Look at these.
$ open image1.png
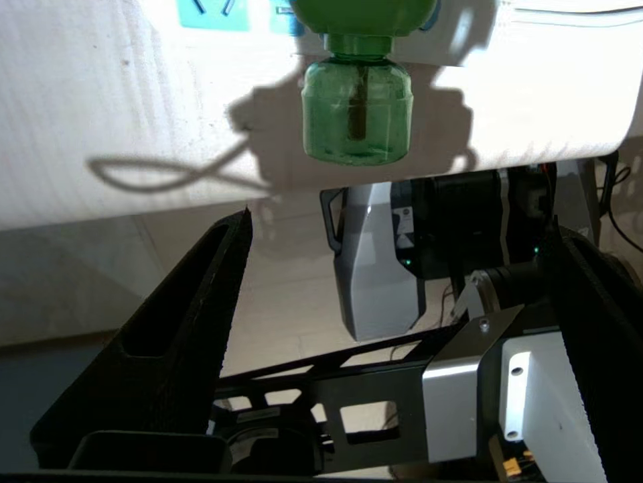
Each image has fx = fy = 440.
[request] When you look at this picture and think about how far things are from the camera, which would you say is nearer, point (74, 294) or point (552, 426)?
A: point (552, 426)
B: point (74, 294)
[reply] A: point (552, 426)
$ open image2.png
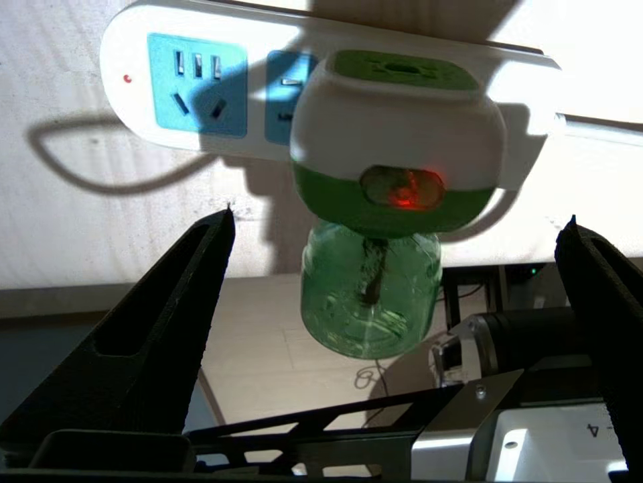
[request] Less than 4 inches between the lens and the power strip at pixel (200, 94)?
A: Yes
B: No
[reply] B: No
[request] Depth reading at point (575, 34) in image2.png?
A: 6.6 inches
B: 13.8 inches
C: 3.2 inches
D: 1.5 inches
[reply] A: 6.6 inches
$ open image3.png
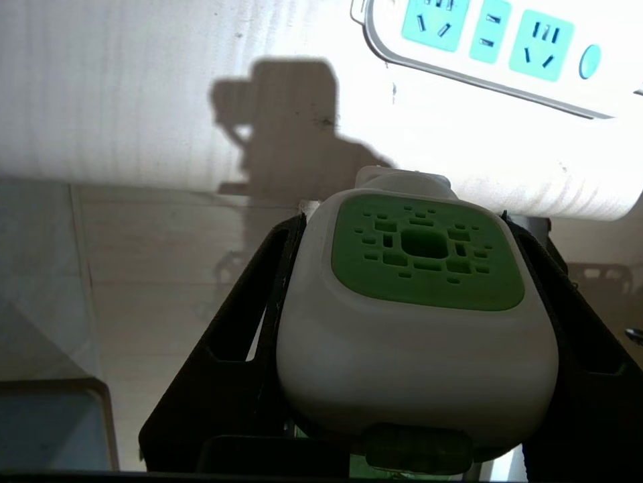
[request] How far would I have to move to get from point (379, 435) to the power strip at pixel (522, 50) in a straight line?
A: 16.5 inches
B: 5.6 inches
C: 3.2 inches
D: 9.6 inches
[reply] D: 9.6 inches
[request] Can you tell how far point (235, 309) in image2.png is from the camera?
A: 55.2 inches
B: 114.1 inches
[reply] A: 55.2 inches
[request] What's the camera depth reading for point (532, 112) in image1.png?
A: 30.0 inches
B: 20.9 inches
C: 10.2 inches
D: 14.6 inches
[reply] C: 10.2 inches
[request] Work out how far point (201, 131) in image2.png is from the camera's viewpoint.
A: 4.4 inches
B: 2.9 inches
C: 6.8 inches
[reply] C: 6.8 inches
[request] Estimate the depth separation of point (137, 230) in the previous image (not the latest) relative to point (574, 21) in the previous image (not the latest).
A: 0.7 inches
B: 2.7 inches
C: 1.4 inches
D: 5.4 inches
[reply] B: 2.7 inches
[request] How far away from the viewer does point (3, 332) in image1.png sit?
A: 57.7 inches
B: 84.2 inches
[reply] A: 57.7 inches
